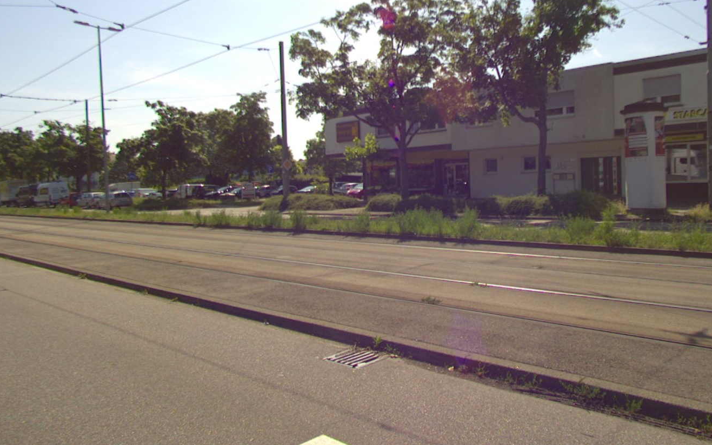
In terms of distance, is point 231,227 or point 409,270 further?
point 231,227

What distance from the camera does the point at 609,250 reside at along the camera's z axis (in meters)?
10.1

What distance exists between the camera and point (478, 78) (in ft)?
71.3

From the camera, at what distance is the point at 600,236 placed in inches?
429

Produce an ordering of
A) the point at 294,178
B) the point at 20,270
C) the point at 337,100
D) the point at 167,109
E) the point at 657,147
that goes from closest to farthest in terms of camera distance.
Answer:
the point at 20,270 → the point at 657,147 → the point at 337,100 → the point at 167,109 → the point at 294,178

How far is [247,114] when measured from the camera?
48.3 m

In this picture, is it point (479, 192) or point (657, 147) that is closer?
point (657, 147)

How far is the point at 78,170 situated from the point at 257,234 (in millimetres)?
50787

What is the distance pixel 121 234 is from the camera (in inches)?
807

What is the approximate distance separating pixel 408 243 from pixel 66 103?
1968cm

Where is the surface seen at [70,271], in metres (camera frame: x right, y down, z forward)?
(-5.61, 0.92, 11.19)

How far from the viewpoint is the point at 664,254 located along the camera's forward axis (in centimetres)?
945

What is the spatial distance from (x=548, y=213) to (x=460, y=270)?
13.6 metres

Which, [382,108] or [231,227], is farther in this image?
[382,108]

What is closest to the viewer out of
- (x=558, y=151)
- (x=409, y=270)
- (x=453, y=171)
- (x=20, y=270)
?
(x=409, y=270)

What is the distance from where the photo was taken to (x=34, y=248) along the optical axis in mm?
16081

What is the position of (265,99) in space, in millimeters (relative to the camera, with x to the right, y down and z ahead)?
(-8239, -11023, 49846)

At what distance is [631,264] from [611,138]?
19863 mm

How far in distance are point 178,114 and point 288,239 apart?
35488 millimetres

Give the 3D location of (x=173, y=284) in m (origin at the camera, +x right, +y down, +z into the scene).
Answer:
(-2.91, 0.96, 9.00)

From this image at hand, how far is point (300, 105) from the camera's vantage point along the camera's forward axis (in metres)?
27.2

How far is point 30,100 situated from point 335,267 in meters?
20.4

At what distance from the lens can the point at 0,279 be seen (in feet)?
35.3
